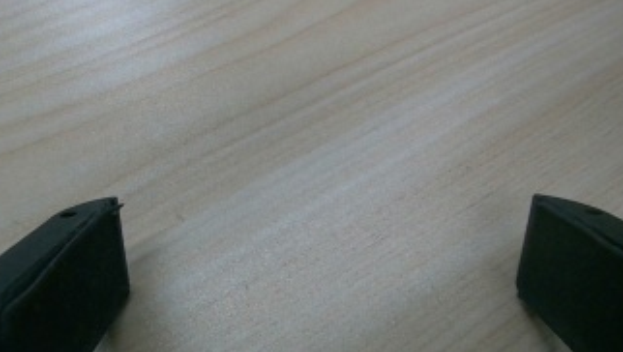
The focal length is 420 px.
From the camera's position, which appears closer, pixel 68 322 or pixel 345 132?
pixel 68 322

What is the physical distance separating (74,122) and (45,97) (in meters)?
0.014

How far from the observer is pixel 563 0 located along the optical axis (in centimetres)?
15.2

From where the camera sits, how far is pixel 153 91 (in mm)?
125

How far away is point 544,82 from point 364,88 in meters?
0.056

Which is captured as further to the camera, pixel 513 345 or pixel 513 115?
pixel 513 115

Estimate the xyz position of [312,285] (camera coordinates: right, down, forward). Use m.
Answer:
(0.000, 0.026, 0.100)

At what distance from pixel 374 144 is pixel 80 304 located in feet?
0.270

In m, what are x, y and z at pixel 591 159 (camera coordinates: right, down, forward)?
(0.078, -0.005, 0.121)

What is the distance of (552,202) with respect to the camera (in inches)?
3.17

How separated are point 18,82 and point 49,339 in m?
0.099

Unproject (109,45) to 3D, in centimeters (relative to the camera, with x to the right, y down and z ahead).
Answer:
(-6.6, -4.3, 13.3)

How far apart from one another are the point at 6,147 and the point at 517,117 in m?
0.147

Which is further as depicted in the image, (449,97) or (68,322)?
(449,97)

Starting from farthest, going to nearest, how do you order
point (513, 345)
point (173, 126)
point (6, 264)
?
point (173, 126)
point (513, 345)
point (6, 264)

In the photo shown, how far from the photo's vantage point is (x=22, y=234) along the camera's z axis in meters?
0.101

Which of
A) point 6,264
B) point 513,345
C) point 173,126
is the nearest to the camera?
point 6,264

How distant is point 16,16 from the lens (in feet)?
0.452

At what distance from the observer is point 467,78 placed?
5.23 inches

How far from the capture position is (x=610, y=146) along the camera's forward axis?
12.3 cm

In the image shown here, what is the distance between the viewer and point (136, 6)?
0.142 m

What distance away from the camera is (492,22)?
145 mm

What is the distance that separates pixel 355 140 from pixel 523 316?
6.0 cm
